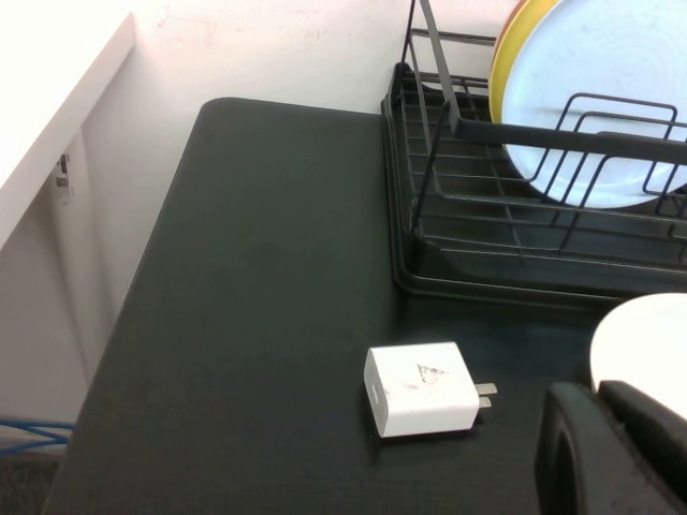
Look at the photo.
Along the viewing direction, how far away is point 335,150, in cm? 61.3 cm
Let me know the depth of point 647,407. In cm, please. 9.9 cm
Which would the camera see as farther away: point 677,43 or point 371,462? point 677,43
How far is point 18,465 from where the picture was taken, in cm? 114.4 cm
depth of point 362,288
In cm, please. 46.5 cm
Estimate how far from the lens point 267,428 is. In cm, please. 36.2 cm
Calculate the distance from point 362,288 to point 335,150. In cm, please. 19.5 cm
